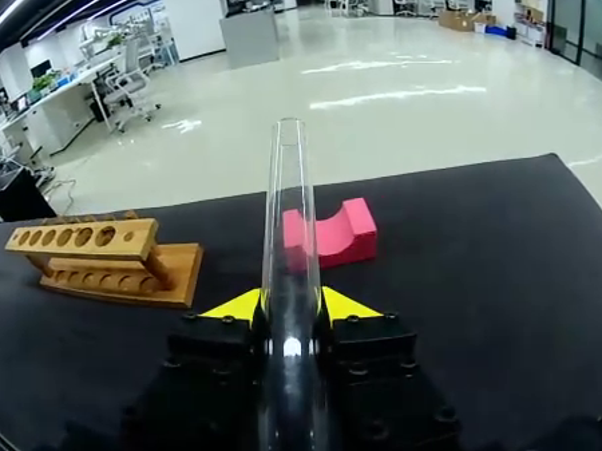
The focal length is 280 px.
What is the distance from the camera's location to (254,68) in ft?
10.338

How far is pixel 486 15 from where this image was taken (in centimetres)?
357.1

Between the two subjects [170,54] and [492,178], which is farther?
[170,54]

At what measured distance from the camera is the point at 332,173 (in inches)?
63.25

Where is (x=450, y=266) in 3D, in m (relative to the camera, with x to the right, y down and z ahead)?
(0.135, 0.041, 0.231)

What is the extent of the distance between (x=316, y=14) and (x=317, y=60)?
3.018 meters

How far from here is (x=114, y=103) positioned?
250.7cm

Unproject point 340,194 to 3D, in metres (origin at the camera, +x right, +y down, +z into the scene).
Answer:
(0.044, -0.034, 0.310)

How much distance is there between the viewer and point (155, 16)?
3.827 m

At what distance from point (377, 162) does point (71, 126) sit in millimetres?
3725

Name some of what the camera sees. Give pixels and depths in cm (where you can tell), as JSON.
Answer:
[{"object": "pink block", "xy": [337, 236], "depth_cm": 24.4}, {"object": "tube", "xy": [289, 198]}]

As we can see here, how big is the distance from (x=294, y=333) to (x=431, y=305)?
0.162 m

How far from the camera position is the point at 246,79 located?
114.36 inches

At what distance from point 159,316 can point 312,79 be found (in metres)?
2.897

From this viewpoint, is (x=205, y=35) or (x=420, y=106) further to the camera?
(x=205, y=35)

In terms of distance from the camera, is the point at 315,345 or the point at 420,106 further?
the point at 420,106

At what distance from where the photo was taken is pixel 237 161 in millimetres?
1804

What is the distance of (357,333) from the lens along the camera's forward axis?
77 mm
